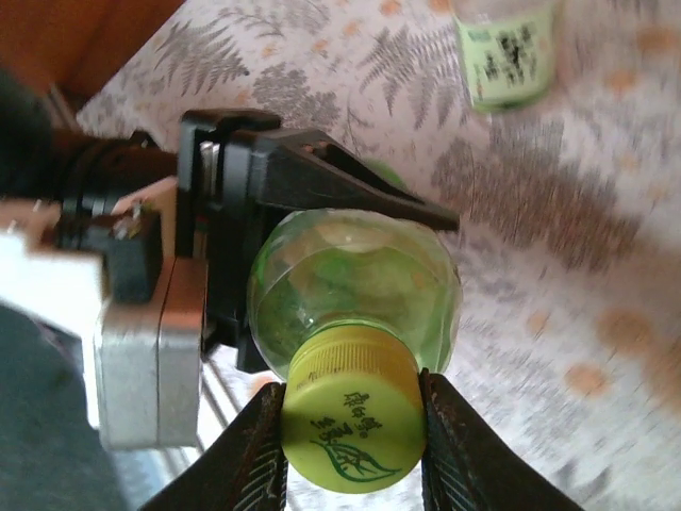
> In gripper-forward terms, how far away is the bottle at pixel x=355, y=279 from the tips?
[A] 6.9 cm [B] 11.5 cm [C] 4.2 cm [D] 2.5 cm
D
> If the end effector should aim straight at the bottle at pixel x=355, y=279, what in-plane move is needed?
right by 0.2 cm, up by 1.7 cm
> What's the fingertip-to-target distance if the target is the yellow-green cap at pixel x=349, y=410?
1.8 cm
